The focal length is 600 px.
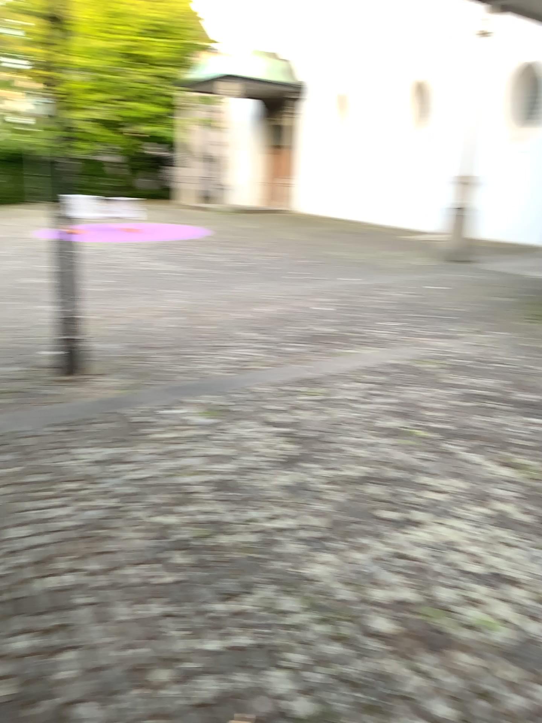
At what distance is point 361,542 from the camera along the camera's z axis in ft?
8.28

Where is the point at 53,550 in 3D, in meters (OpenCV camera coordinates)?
(-0.88, 0.77, 2.43)

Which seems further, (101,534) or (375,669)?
(101,534)

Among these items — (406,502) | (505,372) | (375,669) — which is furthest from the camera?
(505,372)

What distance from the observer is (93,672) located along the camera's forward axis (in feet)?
6.00

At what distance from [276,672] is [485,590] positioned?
0.88 metres

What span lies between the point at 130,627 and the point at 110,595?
191mm

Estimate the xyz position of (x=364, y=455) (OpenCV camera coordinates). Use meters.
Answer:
(0.51, 0.53, 3.35)

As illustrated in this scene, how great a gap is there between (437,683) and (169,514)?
1358 mm

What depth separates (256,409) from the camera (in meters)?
3.98

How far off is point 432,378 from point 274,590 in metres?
2.76

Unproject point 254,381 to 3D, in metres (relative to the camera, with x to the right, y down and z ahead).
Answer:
(-0.14, 0.16, 4.51)

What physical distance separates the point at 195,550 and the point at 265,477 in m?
0.71

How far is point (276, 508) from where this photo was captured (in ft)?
9.15

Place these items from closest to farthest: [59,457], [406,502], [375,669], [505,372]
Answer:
[375,669] → [406,502] → [59,457] → [505,372]

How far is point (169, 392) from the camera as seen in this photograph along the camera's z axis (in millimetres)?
4266

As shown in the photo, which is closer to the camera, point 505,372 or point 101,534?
point 101,534

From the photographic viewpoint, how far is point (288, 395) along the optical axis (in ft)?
13.9

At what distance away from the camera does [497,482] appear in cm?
304

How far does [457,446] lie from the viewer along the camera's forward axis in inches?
136

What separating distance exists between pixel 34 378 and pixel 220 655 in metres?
3.27

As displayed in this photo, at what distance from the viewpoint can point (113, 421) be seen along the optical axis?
3.77 meters
